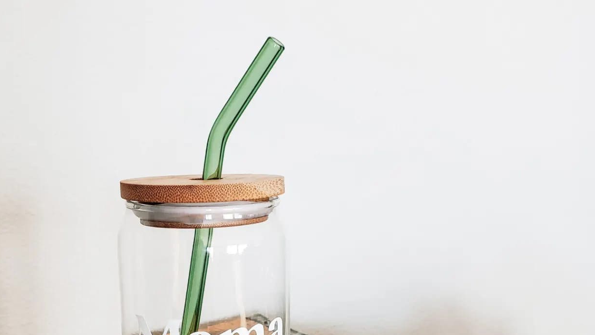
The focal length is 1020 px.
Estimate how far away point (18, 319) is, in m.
0.620
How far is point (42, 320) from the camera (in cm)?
63.1
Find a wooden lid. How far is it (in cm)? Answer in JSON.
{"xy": [203, 188], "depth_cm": 39.2}
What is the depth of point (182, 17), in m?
0.634
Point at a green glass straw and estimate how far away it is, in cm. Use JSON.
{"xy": [205, 235], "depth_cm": 42.6}
